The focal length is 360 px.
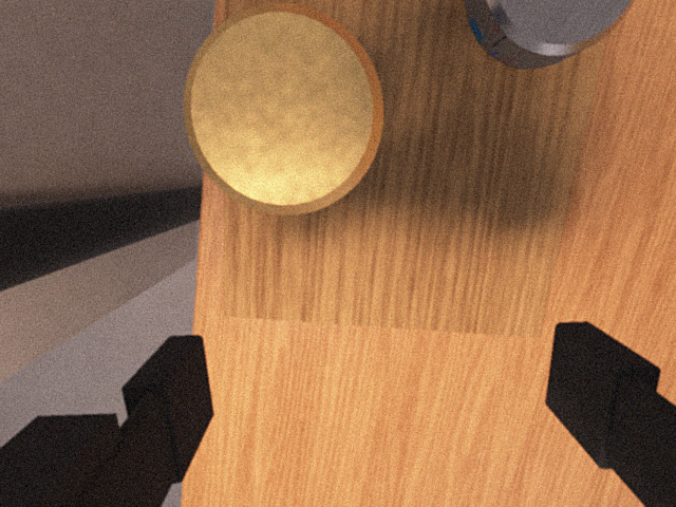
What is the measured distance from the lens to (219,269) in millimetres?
254

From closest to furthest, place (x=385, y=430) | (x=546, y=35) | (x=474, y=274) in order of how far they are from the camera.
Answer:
1. (x=546, y=35)
2. (x=474, y=274)
3. (x=385, y=430)

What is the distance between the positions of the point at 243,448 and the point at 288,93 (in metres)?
0.274

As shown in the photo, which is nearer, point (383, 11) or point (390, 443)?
point (383, 11)

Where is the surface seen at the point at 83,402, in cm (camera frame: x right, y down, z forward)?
(-91.1, 53.6, 129.7)

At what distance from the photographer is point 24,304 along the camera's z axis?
0.515m

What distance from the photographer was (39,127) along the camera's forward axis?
496 millimetres

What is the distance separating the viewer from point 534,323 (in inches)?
10.42

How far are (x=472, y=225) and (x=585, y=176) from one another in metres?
0.081

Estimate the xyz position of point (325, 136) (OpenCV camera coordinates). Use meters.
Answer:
(-0.004, -0.038, 0.117)

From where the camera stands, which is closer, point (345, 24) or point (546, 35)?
point (546, 35)

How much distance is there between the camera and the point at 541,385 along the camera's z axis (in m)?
0.277

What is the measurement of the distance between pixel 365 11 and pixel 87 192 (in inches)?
23.37

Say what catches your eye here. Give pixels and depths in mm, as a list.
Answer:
- can (283, 109): 115 mm

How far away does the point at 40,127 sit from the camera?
1.633 feet

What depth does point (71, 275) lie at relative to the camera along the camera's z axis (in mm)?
603

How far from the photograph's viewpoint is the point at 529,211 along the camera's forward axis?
0.246 meters

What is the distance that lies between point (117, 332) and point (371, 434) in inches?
48.78
